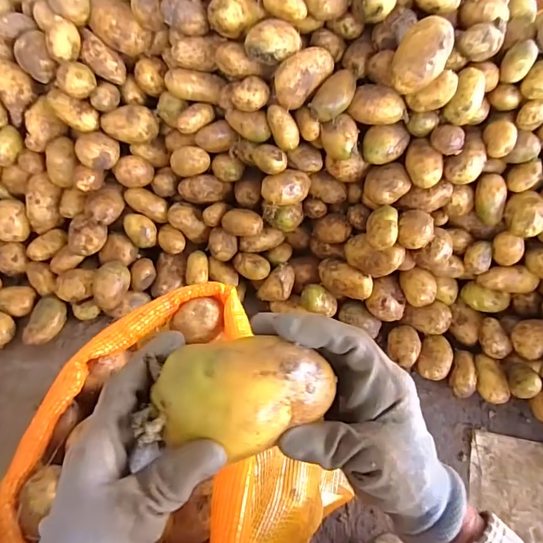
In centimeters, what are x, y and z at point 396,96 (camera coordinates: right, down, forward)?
(21.3, -29.8, 74.8)

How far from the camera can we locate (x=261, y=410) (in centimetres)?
25.5

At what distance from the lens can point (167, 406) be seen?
0.26 metres

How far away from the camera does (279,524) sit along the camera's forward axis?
44.2 centimetres

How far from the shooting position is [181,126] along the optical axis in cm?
81.5

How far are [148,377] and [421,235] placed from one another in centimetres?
61.4

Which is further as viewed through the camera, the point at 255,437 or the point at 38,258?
the point at 38,258

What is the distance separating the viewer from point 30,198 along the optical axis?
0.91 m

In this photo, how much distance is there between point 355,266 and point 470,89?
35.9 centimetres

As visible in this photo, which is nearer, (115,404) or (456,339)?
(115,404)

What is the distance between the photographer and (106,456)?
0.823 feet

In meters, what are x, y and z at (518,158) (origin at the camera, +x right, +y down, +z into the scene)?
(0.432, -0.197, 0.766)

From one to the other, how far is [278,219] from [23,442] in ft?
1.85

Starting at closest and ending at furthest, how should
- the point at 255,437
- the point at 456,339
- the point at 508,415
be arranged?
1. the point at 255,437
2. the point at 508,415
3. the point at 456,339

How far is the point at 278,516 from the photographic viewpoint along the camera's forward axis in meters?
0.44

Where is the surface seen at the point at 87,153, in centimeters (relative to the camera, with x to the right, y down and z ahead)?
(-34.4, -22.0, 81.4)

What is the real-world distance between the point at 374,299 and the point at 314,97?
1.291 feet

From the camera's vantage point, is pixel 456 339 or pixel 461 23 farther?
pixel 456 339

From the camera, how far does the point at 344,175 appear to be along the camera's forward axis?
2.712ft

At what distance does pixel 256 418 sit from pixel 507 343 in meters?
0.72

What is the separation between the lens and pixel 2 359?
0.83 m

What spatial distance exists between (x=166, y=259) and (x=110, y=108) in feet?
1.01

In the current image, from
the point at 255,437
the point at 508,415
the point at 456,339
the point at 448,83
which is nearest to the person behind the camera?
the point at 255,437
